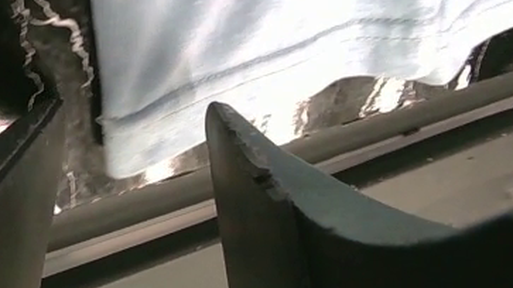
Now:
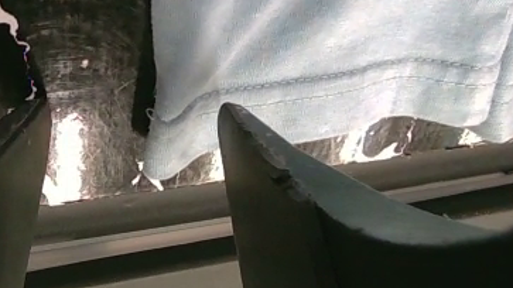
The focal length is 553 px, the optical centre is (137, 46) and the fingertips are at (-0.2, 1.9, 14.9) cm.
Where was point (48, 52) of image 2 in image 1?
out of view
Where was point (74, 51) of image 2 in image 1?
out of view
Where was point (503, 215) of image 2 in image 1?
[406, 177]
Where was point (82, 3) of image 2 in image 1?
out of view
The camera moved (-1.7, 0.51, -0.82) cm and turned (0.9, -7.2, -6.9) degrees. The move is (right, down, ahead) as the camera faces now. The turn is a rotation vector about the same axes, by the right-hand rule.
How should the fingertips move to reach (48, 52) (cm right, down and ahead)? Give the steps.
Same point in image 1: out of view, so can't triangulate
Depth by eye ≈ 14.3 cm
Right of the camera = (x - centre x) · depth / focal length = (48 - 137) · 14.3 / 553 = -2.3 cm
Down from the camera = (y - centre y) · depth / focal length = (52 - 46) · 14.3 / 553 = 0.2 cm
From the fingertips = (right, down, depth) - fingertips = (-2.3, 0.2, 14.3) - (-0.2, 1.9, 14.9) = (-2.1, -1.7, -0.6) cm
Between the fingers? maybe
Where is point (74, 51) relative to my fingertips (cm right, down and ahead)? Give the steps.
Same point in image 1: out of view, so can't triangulate
Depth by eye ≈ 14.4 cm
Right of the camera = (x - centre x) · depth / focal length = (74 - 137) · 14.4 / 553 = -1.6 cm
Down from the camera = (y - centre y) · depth / focal length = (51 - 46) · 14.4 / 553 = 0.1 cm
From the fingertips = (right, down, depth) - fingertips = (-1.6, 0.1, 14.4) - (-0.2, 1.9, 14.9) = (-1.4, -1.8, -0.5) cm
Between the fingers? maybe
